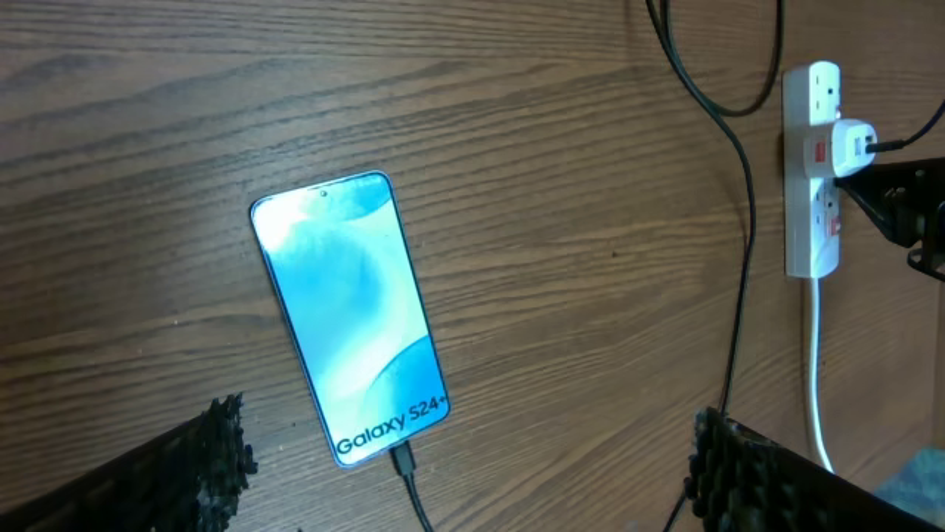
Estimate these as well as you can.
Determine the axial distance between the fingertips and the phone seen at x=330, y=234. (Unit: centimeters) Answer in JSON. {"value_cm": 16.7}
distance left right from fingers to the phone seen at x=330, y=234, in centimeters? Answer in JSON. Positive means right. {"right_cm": -7.6}
